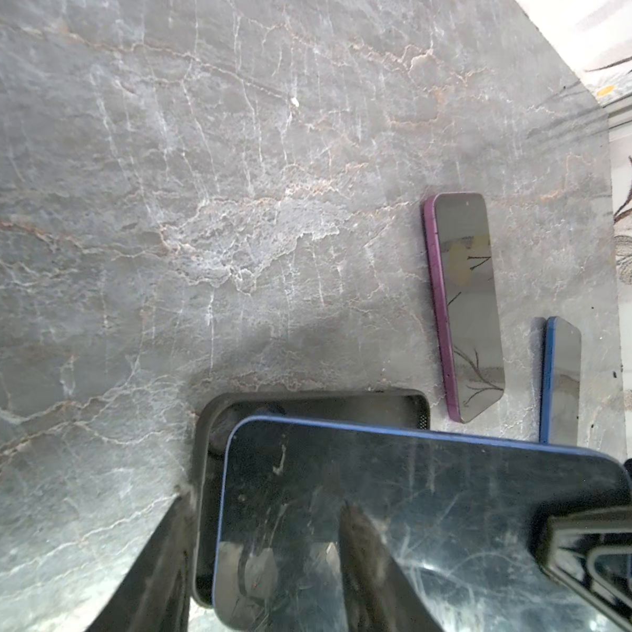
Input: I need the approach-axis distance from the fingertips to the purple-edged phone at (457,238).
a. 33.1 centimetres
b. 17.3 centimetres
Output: b
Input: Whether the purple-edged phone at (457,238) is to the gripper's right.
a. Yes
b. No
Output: a
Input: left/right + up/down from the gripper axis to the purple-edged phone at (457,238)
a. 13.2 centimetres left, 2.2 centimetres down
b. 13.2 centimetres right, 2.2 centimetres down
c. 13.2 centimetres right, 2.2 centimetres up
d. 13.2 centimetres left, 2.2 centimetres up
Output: c
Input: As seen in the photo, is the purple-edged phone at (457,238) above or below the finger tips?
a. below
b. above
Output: b
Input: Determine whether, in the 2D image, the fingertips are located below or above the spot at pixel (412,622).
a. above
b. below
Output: a
